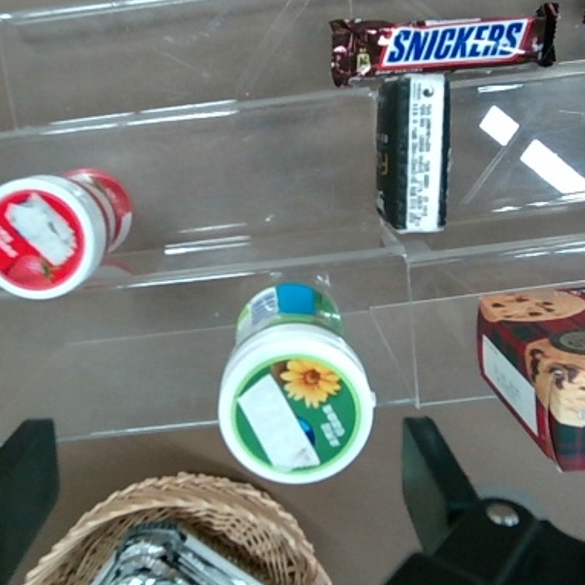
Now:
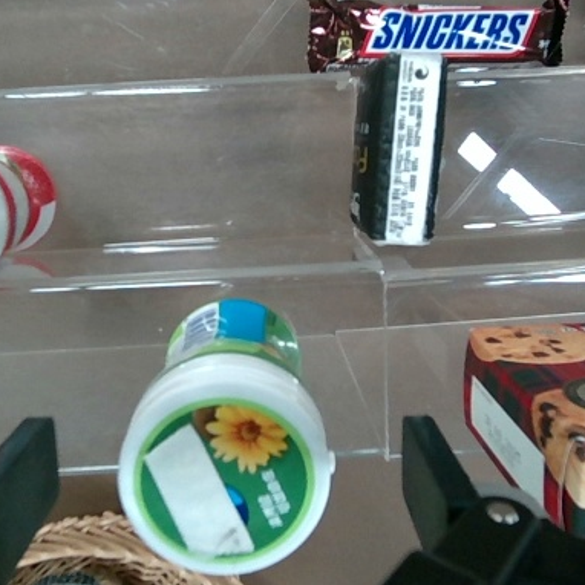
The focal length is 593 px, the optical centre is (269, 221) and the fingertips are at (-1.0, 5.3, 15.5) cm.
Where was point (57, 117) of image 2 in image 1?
[127, 142]
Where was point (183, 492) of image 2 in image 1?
[266, 423]
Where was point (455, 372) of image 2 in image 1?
[470, 333]
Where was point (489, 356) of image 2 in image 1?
[494, 317]
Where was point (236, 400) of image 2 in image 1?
[301, 355]
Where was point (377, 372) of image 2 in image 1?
[406, 338]
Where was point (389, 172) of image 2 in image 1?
[406, 173]
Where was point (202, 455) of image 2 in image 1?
[279, 396]
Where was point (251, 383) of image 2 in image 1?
[310, 343]
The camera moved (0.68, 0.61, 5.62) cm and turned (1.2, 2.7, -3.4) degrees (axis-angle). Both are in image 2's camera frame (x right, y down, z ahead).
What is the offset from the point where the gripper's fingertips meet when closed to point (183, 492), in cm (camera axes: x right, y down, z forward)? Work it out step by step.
Match in image 1: (266, 423)
Lens distortion: small
Without the rotation = (266, 423) rotated by (-1.2, -2.7, 3.4) degrees = (225, 436)
Disparity in y = 436 − 492 = -56 px
Pixels from centre = 436 − 221 = 215 px
Depth = (focal length × move down − pixels from centre × move ahead) / disparity = (593 × 0.61 − 215 × 5.62) / (-56) = (361.73 − 1208.3) / (-56) = -846.57 / (-56) = 15.1 cm
Right of the camera = (x − centre x) × depth / focal length = (183 − 269) × 15.1 / 593 = -2.2 cm
Down from the camera = (y − centre y) × depth / focal length = (492 − 221) × 15.1 / 593 = 6.9 cm
Offset = (right, down, depth) − fingertips = (-2.2, 6.9, 15.1) − (-1.0, 5.3, 15.5) = (-1.2, 1.6, -0.4) cm
Would the fingertips close on that exact spot? maybe
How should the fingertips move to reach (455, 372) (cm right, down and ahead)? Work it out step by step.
Match in image 1: (470, 333)
Lens distortion: small
Without the rotation = (470, 333) rotated by (-1.2, -2.7, 3.4) degrees = (433, 355)
Disparity in x = 433 − 455 = -22 px
Pixels from centre = 433 − 269 = 164 px
Depth = (focal length × move right − pixels from centre × move ahead) / disparity = (593 × 0.68 − 164 × 5.62) / (-22) = (403.24 − 921.68) / (-22) = -518.44 / (-22) = 23.6 cm
Right of the camera = (x − centre x) × depth / focal length = (455 − 269) × 23.6 / 593 = 7.4 cm
Down from the camera = (y − centre y) × depth / focal length = (372 − 221) × 23.6 / 593 = 6.0 cm
Offset = (right, down, depth) − fingertips = (7.4, 6.0, 23.6) − (-1.0, 5.3, 15.5) = (8.4, 0.7, 8.1) cm
Would the fingertips close on that exact spot? no
